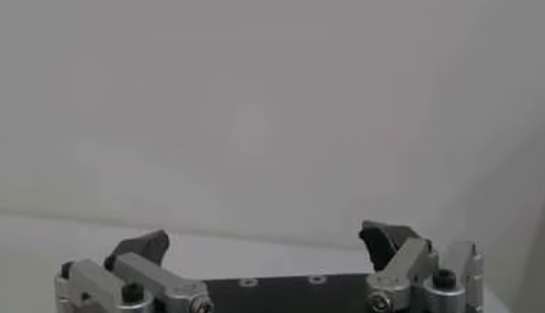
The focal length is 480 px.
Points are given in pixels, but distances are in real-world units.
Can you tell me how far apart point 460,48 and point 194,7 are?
30.8 centimetres

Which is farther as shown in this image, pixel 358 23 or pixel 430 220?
pixel 430 220

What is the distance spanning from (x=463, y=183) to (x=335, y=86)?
196 mm

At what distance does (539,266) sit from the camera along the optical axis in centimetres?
61.6

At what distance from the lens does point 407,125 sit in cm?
57.2

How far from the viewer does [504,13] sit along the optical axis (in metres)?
0.54

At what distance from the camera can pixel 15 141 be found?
1.910 feet

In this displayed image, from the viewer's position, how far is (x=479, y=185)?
59.1 cm

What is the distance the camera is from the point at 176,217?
60.8 centimetres

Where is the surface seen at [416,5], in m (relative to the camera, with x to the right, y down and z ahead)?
(0.161, -0.171, 0.533)

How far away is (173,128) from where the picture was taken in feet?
1.89

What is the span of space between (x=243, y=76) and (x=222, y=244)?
0.21 meters

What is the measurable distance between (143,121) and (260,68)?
0.521 feet

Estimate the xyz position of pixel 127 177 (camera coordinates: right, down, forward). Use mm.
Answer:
(-185, 26, 594)

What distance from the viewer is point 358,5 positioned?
0.53m

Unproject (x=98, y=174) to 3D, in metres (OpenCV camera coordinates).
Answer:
(-0.223, 0.023, 0.594)

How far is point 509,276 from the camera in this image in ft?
2.04

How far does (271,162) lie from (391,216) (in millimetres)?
164

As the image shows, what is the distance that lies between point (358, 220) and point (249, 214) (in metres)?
0.14
